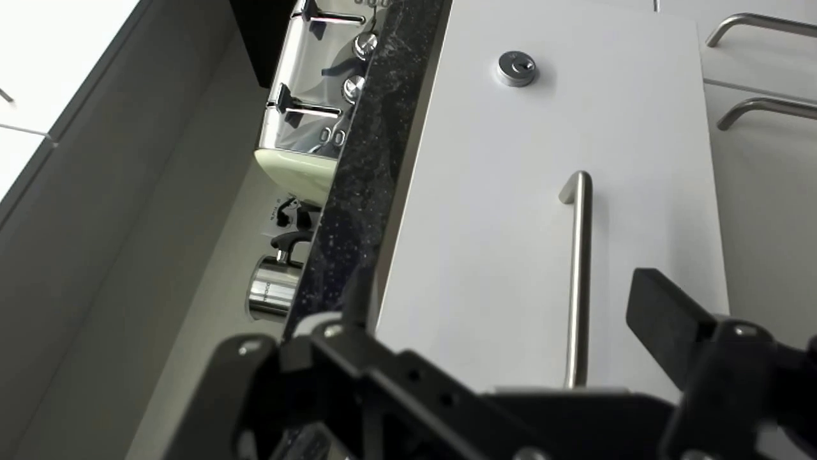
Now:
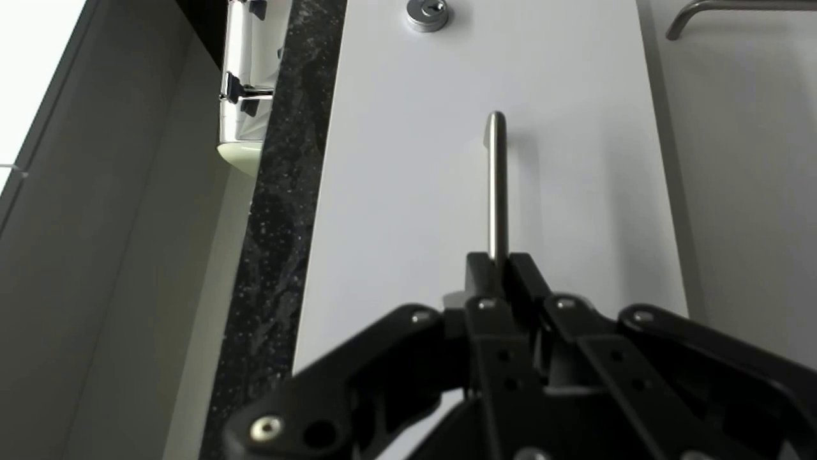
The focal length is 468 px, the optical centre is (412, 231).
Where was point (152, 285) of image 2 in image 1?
[149, 274]
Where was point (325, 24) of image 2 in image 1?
[408, 60]
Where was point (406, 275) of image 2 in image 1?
[479, 307]
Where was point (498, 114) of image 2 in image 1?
[585, 174]
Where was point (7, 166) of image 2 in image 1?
[42, 134]
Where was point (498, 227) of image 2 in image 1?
[582, 277]
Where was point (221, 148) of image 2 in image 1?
[258, 153]
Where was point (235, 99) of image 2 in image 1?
[283, 110]
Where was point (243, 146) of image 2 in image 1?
[280, 155]
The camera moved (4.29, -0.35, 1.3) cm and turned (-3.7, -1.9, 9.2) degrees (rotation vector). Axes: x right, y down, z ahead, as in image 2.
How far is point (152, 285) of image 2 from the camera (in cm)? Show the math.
Same point in image 1: (149, 274)
Lens distortion: small
Corrected for the turn = (149, 274) rotated by (3.7, 1.9, -9.2) degrees = (178, 283)
Shift in x = 178 − 152 = 26 px
Pixels from centre = 178 − 412 = -234 px
Depth = (focal length × move right − pixels from centre × move ahead) / shift = (468 × 4.29 − (-234) × 1.3) / 26 = (2007.72 − (-304.2)) / 26 = 2311.92 / 26 = 88.9 cm
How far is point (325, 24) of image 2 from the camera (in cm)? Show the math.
Same point in image 1: (408, 60)
Lens distortion: small
Corrected for the turn = (408, 60) rotated by (3.7, 1.9, -9.2) degrees = (393, 27)
Shift in x = 393 − 325 = 68 px
Pixels from centre = 393 − 412 = -19 px
Depth = (focal length × move right − pixels from centre × move ahead) / shift = (468 × 4.29 − (-19) × 1.3) / 68 = (2007.72 − (-24.7)) / 68 = 2032.42 / 68 = 29.9 cm
